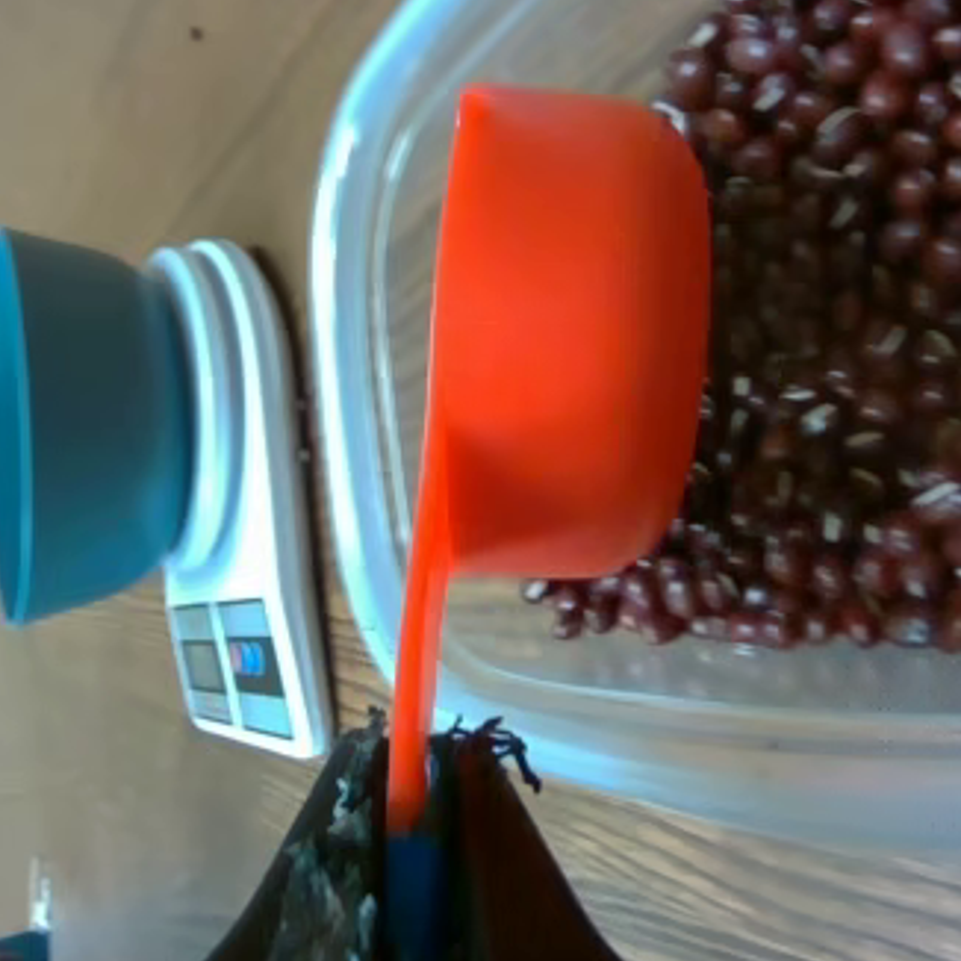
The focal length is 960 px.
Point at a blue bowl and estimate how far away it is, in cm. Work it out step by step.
Pixel: (84, 343)
Endpoints: (86, 249), (86, 602)
Size in pixels = 602 - 249 = 353 px
Real size ~ 13.9 cm
Distance = focal length * real size / size in pixels = 960 * 13.9 / 353 = 37.8 cm
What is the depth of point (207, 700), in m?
0.446
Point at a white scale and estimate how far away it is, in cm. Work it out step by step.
Pixel: (243, 588)
Endpoints: (207, 239), (256, 744)
Size in pixels = sqrt((256 - 207)**2 + (744 - 239)**2) = 507 px
Real size ~ 21.2 cm
Distance = focal length * real size / size in pixels = 960 * 21.2 / 507 = 40.1 cm
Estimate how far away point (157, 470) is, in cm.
36.4
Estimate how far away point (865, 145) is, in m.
0.127
